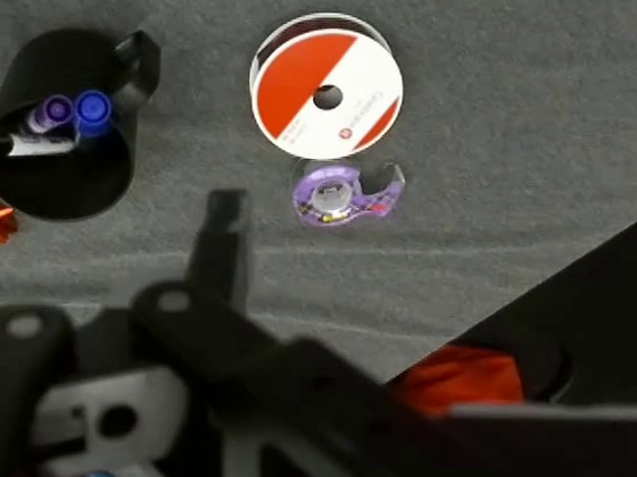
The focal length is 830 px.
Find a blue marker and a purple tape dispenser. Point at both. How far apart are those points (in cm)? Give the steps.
Blue marker: pixel (92, 105), depth ≈ 37.2 cm
Purple tape dispenser: pixel (340, 192), depth ≈ 59.5 cm
Offset across the image ≈ 12.6 cm
Depth offset = 59.5 - 37.2 = 22.3 cm
Straight-line distance = √(offset across the image² + depth offset²) = √(12.6² + 22.3²) = 25.6 cm
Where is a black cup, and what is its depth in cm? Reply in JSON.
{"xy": [61, 186], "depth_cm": 49.5}
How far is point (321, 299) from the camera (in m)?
0.682
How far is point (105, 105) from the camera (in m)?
0.375
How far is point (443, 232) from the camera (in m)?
0.657
